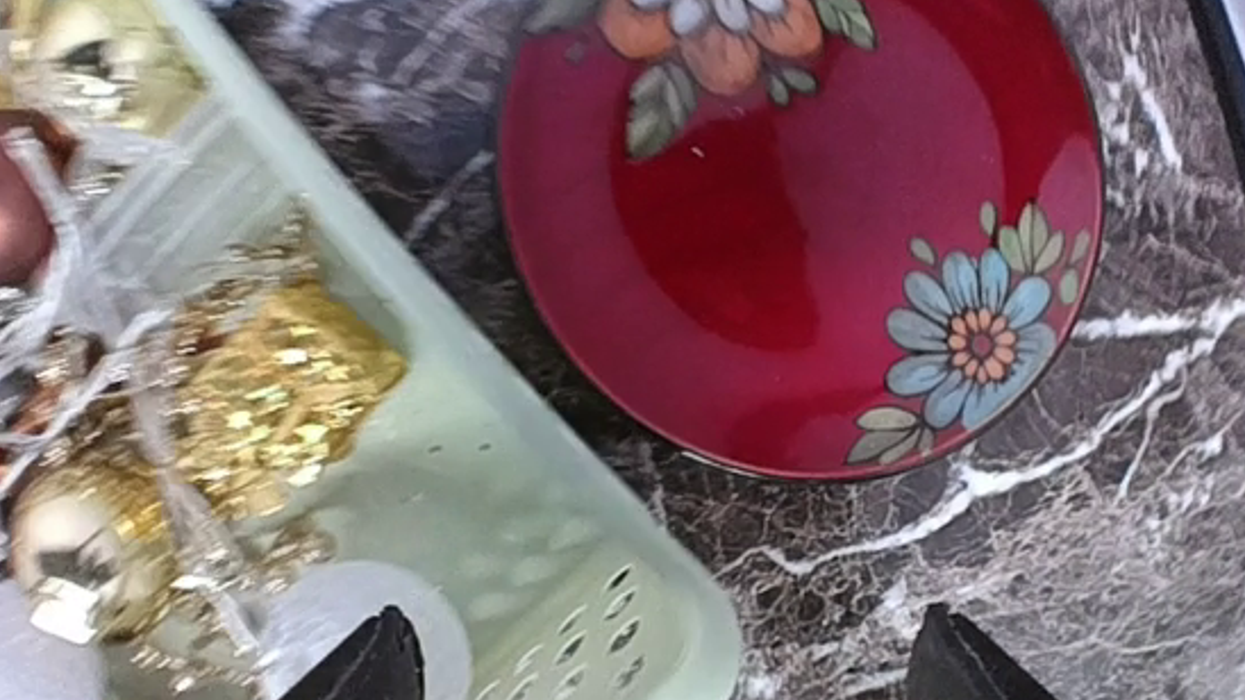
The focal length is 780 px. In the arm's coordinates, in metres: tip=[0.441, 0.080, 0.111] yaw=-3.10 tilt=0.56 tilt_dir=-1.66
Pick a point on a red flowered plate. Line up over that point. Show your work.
Red flowered plate: pixel (803, 173)
Where the gripper would land: (657, 618)
Error right in the image ~ 0.042 m
Error up in the image ~ 0.085 m
Image right, in the arm's axes = (cos(yaw), sin(yaw)) = (cos(-3.10), sin(-3.10)) = (-0.999, -0.042)
Image up, in the arm's axes = (-sin(yaw), cos(yaw)) = (0.042, -0.999)
Move = error right * image right + error up * image up = 0.042 * (-0.999, -0.042) + 0.085 * (0.042, -0.999) = (-0.038, -0.087) m
New position = tip + move = (0.441, 0.080) + (-0.038, -0.087) = (0.403, -0.007) m
Length of the move = sqrt((-0.038)**2 + (-0.087)**2) = 0.095 m
Already lined up (within 0.02 m)? 0.095 >= 0.02, so no
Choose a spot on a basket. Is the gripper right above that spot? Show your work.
Basket: pixel (641, 685)
Where the gripper would land: (657, 618)
Error right in the image ~ -0.003 m
Error up in the image ~ -0.013 m
Image right, in the arm's axes = (cos(yaw), sin(yaw)) = (cos(-3.10), sin(-3.10)) = (-0.999, -0.042)
Image up, in the arm's axes = (-sin(yaw), cos(yaw)) = (0.042, -0.999)
Move = error right * image right + error up * image up = -0.003 * (-0.999, -0.042) + (-0.013) * (0.042, -0.999) = (0.002, 0.013) m
New position = tip + move = (0.441, 0.080) + (0.002, 0.013) = (0.443, 0.093) m
Length of the move = sqrt(0.002**2 + 0.013**2) = 0.013 m
Lined up (within 0.02 m)? 0.013 < 0.02, so yes
